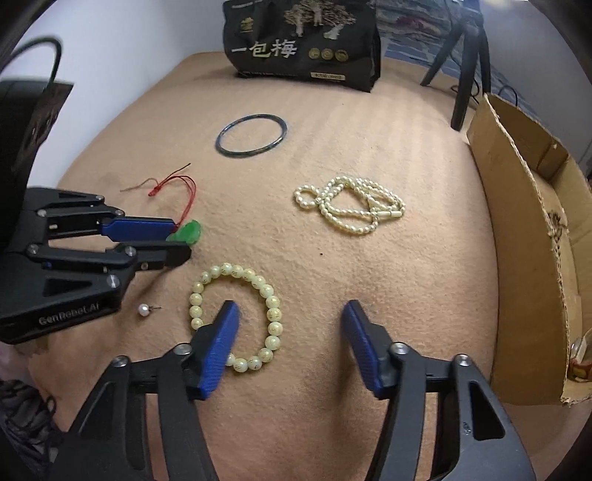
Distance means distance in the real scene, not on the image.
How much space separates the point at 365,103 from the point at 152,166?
24.7 centimetres

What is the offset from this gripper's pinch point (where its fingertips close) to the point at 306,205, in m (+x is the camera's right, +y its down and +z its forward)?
(0.009, -0.064, 0.021)

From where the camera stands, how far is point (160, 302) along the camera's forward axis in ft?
0.434

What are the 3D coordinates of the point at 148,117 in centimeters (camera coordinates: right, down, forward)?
(-23.3, -20.8, 27.3)

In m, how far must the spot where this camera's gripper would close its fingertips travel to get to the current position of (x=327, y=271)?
0.029

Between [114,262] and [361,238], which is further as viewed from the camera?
[361,238]

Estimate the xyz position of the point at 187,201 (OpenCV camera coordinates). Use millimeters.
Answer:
(-85, -36, 169)

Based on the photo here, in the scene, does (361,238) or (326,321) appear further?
(361,238)

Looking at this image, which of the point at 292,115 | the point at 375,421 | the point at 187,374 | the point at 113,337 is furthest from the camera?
the point at 292,115

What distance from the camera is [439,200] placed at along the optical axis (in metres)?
0.144

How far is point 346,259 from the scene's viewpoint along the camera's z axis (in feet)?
0.432

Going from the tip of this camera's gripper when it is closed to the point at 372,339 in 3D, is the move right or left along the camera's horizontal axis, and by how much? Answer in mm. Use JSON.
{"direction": "right", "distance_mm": 31}

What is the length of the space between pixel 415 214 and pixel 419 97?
0.218m

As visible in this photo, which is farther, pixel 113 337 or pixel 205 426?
pixel 113 337

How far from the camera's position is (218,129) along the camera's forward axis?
0.216 meters

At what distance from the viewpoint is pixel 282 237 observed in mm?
143

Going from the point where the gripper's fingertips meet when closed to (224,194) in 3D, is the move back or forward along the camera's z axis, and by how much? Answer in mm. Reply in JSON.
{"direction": "forward", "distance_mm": 38}

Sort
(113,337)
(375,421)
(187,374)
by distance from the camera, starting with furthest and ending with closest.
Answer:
(113,337), (375,421), (187,374)

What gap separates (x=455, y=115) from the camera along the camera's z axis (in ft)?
0.626

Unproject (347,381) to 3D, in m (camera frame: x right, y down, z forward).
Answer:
(0.029, 0.070, 0.100)

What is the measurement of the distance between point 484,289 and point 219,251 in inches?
7.11

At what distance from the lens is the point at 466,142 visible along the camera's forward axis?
17.7 cm

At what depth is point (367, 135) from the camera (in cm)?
18.5

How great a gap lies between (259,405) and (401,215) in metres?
0.146

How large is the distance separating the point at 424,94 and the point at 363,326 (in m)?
0.332

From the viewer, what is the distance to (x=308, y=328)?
0.116 meters

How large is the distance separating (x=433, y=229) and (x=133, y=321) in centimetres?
22.0
